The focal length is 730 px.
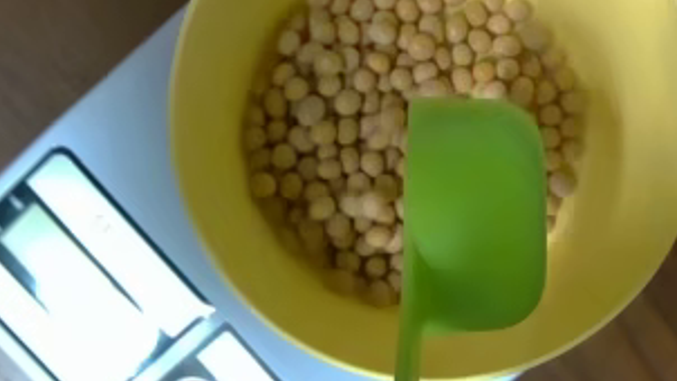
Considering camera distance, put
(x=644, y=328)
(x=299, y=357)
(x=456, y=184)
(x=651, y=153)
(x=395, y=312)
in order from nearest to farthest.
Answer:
1. (x=456, y=184)
2. (x=651, y=153)
3. (x=395, y=312)
4. (x=299, y=357)
5. (x=644, y=328)

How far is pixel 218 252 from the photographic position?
0.17 m

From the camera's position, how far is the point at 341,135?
19.4 cm

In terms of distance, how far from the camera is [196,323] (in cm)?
22.6

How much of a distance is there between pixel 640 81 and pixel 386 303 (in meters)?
0.09

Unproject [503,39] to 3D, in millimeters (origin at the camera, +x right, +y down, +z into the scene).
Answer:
(45, -41, 198)

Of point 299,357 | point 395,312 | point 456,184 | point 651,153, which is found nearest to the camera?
point 456,184

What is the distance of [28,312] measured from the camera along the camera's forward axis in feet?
0.76

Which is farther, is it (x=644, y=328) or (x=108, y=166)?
(x=644, y=328)

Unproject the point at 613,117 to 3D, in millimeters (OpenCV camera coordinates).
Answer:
(73, -19, 190)

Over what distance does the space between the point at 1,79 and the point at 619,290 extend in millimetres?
202

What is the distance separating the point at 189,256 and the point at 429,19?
100mm

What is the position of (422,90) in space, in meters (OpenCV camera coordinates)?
(0.023, -0.026, 0.194)

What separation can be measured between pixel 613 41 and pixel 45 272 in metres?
0.18

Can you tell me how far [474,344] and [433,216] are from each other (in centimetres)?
7.0

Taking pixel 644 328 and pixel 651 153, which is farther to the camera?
pixel 644 328

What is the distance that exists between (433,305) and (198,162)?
78mm

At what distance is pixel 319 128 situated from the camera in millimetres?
192

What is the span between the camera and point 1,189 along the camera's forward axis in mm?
229

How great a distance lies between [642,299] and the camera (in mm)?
244

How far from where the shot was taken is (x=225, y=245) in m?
0.17

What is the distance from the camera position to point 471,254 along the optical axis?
111mm

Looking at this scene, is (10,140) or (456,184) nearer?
(456,184)
